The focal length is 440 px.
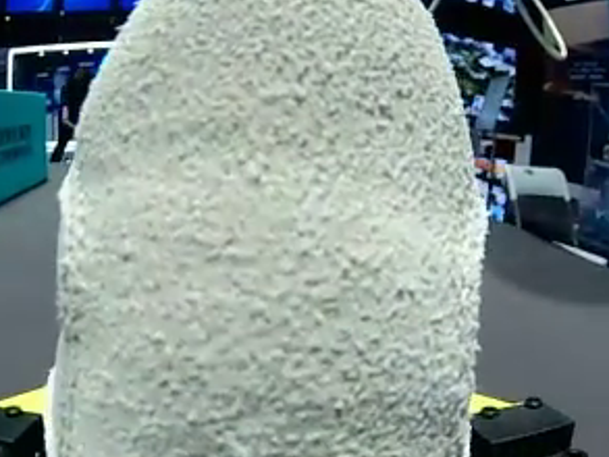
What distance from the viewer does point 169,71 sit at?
0.170ft

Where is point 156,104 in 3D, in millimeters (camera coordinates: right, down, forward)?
(-18, -16, 52)

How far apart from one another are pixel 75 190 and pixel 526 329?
0.248 meters

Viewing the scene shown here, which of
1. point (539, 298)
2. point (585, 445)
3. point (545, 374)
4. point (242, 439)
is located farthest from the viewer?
point (539, 298)

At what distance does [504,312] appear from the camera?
0.832 ft

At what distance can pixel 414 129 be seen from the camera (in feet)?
0.183

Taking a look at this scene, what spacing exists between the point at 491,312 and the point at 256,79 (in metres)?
0.247

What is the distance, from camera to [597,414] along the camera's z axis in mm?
147

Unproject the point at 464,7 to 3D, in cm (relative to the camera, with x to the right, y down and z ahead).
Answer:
(150.4, -201.3, 349.3)

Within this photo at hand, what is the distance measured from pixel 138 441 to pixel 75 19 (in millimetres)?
5229

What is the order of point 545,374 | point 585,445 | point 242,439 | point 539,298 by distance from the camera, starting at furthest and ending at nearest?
1. point 539,298
2. point 545,374
3. point 585,445
4. point 242,439

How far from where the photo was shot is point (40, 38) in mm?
3920

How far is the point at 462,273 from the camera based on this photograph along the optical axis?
5.7 centimetres

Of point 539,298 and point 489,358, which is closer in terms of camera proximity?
point 489,358

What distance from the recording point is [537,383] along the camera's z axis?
6.91 inches

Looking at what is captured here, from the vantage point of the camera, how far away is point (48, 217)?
407 millimetres

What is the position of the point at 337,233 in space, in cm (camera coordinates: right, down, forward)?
(0.4, 0.1, 5.2)

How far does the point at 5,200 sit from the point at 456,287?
0.555 m

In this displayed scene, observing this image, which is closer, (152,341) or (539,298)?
(152,341)

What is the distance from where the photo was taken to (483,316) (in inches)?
9.70

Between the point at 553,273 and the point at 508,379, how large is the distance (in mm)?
191

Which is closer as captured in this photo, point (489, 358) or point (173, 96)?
point (173, 96)
